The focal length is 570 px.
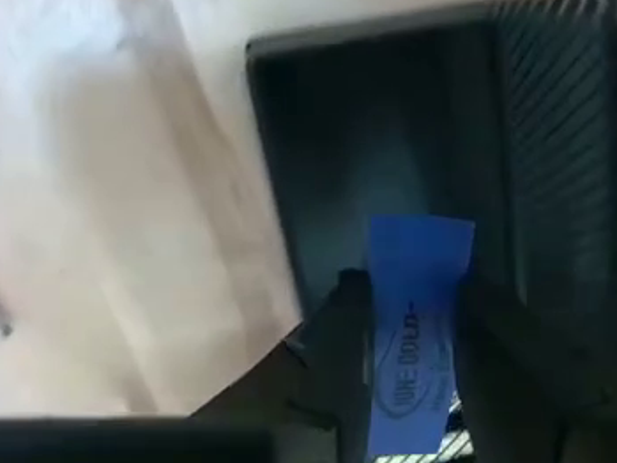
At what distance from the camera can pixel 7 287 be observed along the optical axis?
6.59 inches

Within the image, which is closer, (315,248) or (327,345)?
(327,345)

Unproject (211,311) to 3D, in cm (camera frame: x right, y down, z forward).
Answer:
(-2.8, 2.4, 17.6)

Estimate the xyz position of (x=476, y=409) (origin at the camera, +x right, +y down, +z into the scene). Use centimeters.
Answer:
(2.7, 2.8, 9.0)

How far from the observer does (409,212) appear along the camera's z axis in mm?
169

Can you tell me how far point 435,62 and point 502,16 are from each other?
2.2cm

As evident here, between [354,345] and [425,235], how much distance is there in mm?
31

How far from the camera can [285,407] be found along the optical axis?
61 millimetres

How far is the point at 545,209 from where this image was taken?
0.166 meters

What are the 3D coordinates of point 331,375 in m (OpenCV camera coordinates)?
(0.003, 0.017, 0.067)

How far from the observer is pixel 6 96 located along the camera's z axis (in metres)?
0.149

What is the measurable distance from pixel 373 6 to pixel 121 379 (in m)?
0.131

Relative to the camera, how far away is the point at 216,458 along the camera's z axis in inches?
1.38

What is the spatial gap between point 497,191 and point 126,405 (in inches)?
5.15

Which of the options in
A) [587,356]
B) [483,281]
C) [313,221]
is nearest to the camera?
[587,356]

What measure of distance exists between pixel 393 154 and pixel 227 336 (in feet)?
0.245

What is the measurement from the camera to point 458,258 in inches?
3.89

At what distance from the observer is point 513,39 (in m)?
0.149

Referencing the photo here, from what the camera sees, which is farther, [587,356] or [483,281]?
[483,281]

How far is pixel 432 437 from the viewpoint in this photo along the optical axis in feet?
0.352

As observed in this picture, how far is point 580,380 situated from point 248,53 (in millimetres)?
116

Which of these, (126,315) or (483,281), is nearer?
(483,281)

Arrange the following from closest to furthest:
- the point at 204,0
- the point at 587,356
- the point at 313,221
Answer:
the point at 587,356 → the point at 204,0 → the point at 313,221
